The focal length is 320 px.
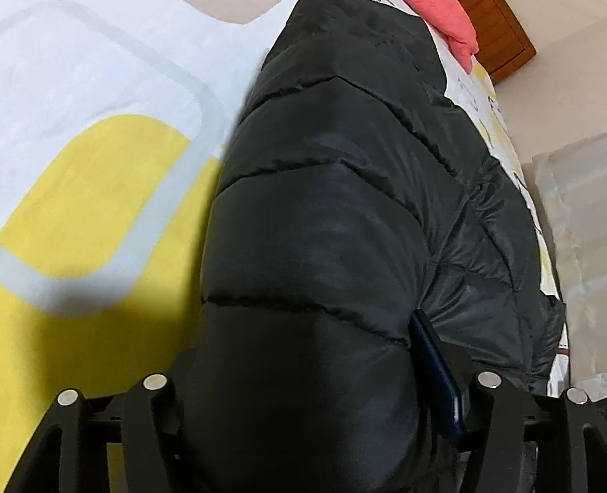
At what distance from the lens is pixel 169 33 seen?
16.1cm

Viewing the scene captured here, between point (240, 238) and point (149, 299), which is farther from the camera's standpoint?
point (149, 299)

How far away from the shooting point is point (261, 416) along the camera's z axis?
64mm

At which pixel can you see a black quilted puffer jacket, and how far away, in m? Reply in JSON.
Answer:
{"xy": [334, 193], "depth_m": 0.092}

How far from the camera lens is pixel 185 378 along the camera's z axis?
81 mm

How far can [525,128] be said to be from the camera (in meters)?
1.085

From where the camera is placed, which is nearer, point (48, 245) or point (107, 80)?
point (48, 245)

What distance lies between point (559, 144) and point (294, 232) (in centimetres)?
133.3

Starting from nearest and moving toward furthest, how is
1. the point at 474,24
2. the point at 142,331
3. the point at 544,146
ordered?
the point at 142,331, the point at 544,146, the point at 474,24

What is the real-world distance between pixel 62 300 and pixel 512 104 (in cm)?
173.1

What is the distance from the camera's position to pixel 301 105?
0.107 metres

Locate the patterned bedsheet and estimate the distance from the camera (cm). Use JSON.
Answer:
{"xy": [64, 110], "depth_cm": 10.9}

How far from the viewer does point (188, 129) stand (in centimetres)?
15.4

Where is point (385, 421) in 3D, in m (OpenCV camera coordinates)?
(0.019, 0.043, 0.068)

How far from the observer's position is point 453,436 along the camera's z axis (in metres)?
0.062

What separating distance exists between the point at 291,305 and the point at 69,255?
9.3 centimetres

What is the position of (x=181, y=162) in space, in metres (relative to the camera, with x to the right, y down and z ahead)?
(-0.060, -0.041, 0.146)

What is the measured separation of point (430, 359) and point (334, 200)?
54 millimetres

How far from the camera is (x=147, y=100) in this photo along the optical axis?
5.57 inches
